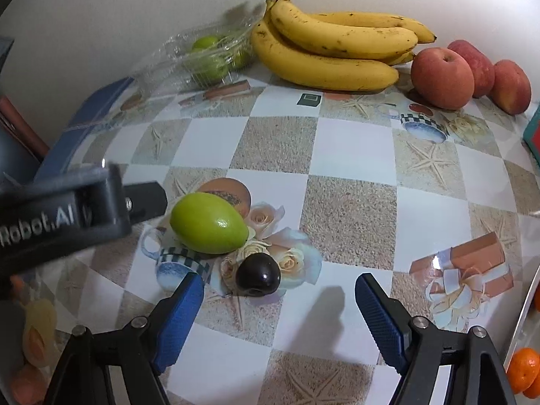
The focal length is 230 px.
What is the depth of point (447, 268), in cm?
12.0
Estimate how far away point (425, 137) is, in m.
0.16
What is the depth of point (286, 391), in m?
0.11
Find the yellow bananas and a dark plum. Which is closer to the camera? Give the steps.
Yellow bananas: pixel (331, 52), depth ≈ 17.7 cm
Dark plum: pixel (258, 275), depth ≈ 12.6 cm
Comparison: 12.6 < 17.7
Answer: dark plum
